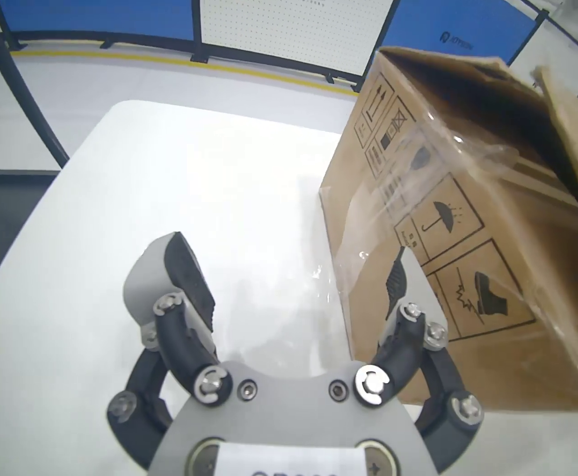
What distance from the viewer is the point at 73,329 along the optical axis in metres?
0.162

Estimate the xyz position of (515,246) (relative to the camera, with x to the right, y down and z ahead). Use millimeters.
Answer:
(82, 3, 71)

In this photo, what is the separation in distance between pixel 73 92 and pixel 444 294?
6.662 feet

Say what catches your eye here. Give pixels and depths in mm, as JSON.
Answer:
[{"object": "box", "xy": [453, 218], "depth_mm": 98}]

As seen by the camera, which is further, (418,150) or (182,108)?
(182,108)

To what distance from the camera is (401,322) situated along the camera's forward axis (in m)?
0.075

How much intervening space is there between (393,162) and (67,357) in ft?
0.900

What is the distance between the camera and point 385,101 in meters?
0.156

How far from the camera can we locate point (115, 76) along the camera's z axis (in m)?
1.410

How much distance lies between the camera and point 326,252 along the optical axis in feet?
0.811

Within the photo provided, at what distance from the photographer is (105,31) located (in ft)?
5.088

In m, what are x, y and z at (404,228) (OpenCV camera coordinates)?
(0.071, -0.006, 0.130)

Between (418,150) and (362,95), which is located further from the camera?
(362,95)

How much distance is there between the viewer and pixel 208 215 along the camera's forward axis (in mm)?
242

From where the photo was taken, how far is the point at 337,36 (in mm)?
1724

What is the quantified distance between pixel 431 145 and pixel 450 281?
7.3cm

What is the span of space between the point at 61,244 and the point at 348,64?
2466 millimetres

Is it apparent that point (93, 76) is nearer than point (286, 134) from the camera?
No
